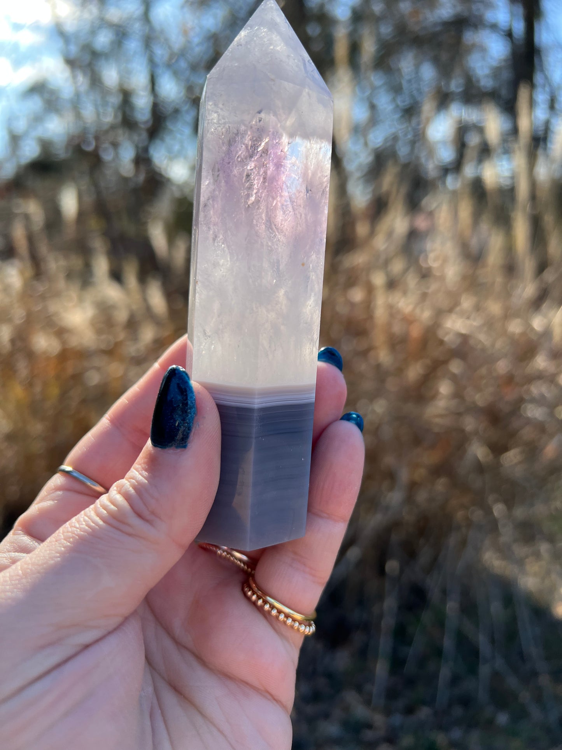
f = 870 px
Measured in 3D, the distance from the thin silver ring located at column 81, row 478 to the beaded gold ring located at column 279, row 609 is 2.2 inches.
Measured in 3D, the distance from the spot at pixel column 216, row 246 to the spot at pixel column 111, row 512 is 2.1 inches.
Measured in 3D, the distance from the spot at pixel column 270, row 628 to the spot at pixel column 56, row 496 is 2.3 inches.
